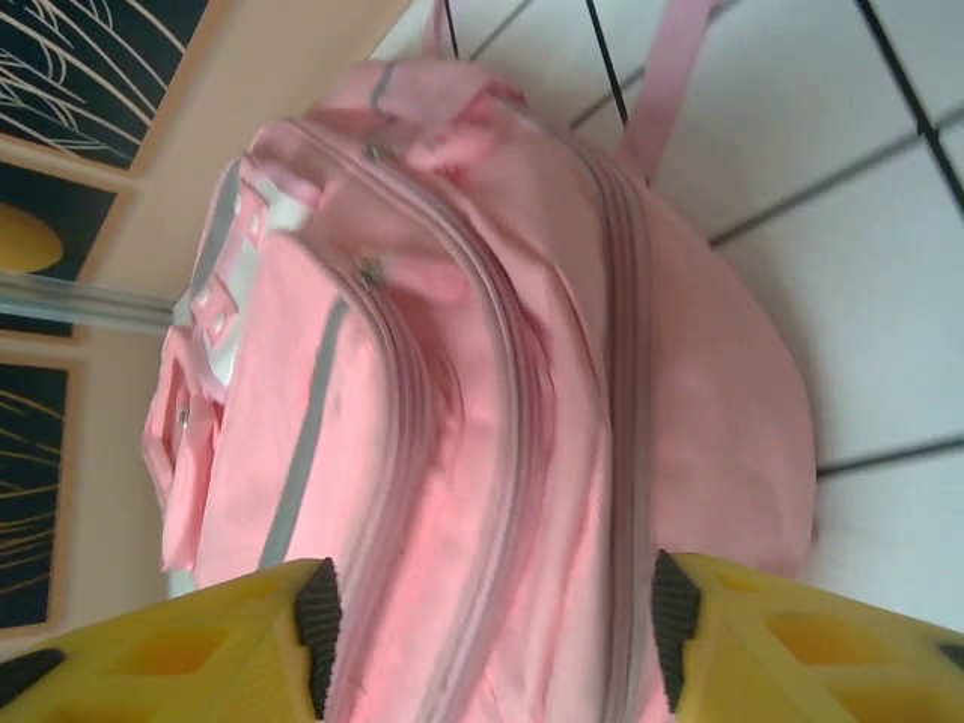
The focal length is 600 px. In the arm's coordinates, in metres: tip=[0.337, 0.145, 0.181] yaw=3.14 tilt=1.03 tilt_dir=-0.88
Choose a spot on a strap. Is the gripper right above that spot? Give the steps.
Strap: pixel (684, 21)
Where the gripper would land: (850, 545)
Error right in the image ≈ -0.028 m
Error up in the image ≈ 0.232 m
Image right, in the arm's axes = (cos(yaw), sin(yaw)) = (cos(3.14), sin(3.14)) = (-1.000, 0.002)
Image up, in the arm's axes = (-sin(yaw), cos(yaw)) = (-0.002, -1.000)
Move = error right × image right + error up × image up = -0.028 × (-1.000, 0.002) + 0.232 × (-0.002, -1.000) = (0.028, -0.232) m
New position = tip + move = (0.337, 0.145) + (0.028, -0.232) = (0.365, -0.087) m
Distance to move = √(0.028² + (-0.232)²) = 0.234 m
Lined up (within 0.02 m)? 0.234 ≥ 0.02, so no
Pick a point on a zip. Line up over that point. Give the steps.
Zip: pixel (460, 663)
Where the gripper would land: (850, 545)
Error right in the image ≈ -0.081 m
Error up in the image ≈ -0.032 m
Image right, in the arm's axes = (cos(yaw), sin(yaw)) = (cos(3.14), sin(3.14)) = (-1.000, 0.002)
Image up, in the arm's axes = (-sin(yaw), cos(yaw)) = (-0.002, -1.000)
Move = error right × image right + error up × image up = -0.081 × (-1.000, 0.002) + (-0.032) × (-0.002, -1.000) = (0.081, 0.032) m
New position = tip + move = (0.337, 0.145) + (0.081, 0.032) = (0.418, 0.177) m
Distance to move = √(0.081² + 0.032²) = 0.087 m
Lined up before moving (within 0.02 m)? 0.087 ≥ 0.02, so no
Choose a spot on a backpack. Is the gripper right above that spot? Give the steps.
Backpack: pixel (463, 372)
Where the gripper would land: (850, 545)
Error right in the image ≈ -0.064 m
Error up in the image ≈ 0.055 m
Image right, in the arm's axes = (cos(yaw), sin(yaw)) = (cos(3.14), sin(3.14)) = (-1.000, 0.002)
Image up, in the arm's axes = (-sin(yaw), cos(yaw)) = (-0.002, -1.000)
Move = error right × image right + error up × image up = -0.064 × (-1.000, 0.002) + 0.055 × (-0.002, -1.000) = (0.064, -0.055) m
New position = tip + move = (0.337, 0.145) + (0.064, -0.055) = (0.401, 0.090) m
Distance to move = √(0.064² + (-0.055)²) = 0.084 m
Lined up (within 0.02 m)? 0.084 ≥ 0.02, so no
